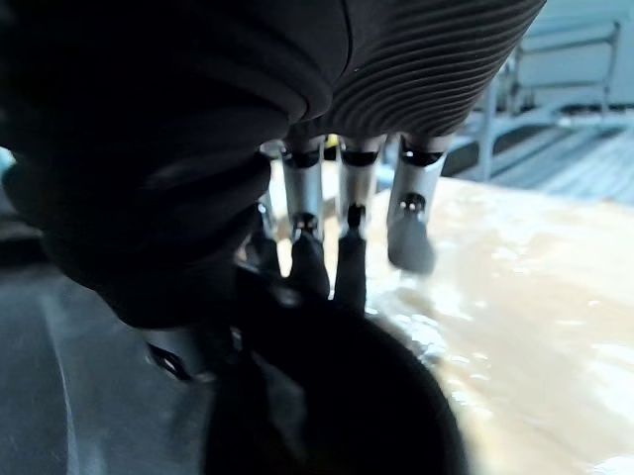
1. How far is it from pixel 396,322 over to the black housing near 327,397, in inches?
1.8 inches.
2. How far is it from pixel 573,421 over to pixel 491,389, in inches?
2.1 inches.
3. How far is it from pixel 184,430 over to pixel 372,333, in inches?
2.4 inches.
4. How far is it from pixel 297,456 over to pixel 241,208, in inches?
2.3 inches.
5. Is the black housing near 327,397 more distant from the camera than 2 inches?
Yes.
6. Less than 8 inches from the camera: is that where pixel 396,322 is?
Yes.
